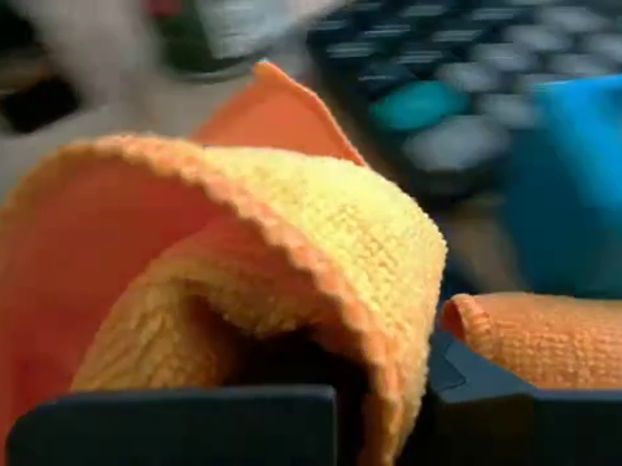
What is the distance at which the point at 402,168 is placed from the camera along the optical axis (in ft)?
0.437

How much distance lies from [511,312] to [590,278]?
0.020 metres

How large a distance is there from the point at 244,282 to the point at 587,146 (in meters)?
0.077

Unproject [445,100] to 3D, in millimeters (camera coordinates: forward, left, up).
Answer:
(140, -45, 45)

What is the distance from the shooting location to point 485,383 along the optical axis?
6.0cm

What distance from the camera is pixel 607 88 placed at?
9.1cm

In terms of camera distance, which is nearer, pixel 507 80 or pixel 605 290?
pixel 605 290

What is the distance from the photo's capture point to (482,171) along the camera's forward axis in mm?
126

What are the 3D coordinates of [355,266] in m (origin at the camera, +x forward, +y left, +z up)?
(0.064, -0.007, -0.005)

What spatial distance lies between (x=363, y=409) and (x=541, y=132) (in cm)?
8.3

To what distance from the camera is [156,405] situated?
36 mm

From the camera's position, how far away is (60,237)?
0.081 metres

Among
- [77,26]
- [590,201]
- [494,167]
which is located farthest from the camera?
[77,26]

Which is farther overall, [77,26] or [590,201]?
[77,26]

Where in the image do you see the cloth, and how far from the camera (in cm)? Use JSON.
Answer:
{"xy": [236, 246], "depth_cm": 6.6}

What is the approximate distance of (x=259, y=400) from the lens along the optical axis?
36 mm

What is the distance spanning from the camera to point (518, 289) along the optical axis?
0.392ft

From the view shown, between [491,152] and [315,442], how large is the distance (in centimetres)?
11.2
